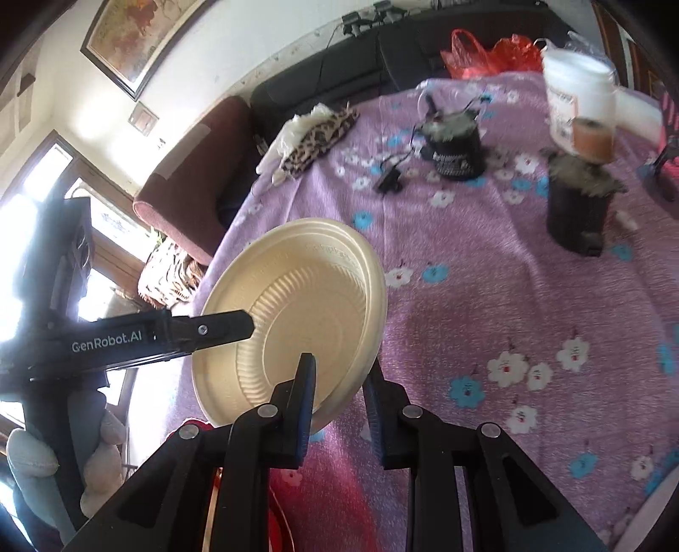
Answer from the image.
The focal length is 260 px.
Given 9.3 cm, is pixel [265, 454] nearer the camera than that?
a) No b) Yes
b

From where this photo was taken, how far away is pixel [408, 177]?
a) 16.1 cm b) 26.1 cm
b

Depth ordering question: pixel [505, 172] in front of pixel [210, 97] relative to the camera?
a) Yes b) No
a

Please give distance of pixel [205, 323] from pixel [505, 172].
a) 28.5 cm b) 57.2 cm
a

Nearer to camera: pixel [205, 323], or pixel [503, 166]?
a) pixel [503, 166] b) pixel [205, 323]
b

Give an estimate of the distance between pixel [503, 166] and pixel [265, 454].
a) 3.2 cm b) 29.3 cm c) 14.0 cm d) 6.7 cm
b

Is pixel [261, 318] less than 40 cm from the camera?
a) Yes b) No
a

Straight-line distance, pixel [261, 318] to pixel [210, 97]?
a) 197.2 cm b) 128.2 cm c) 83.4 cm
a

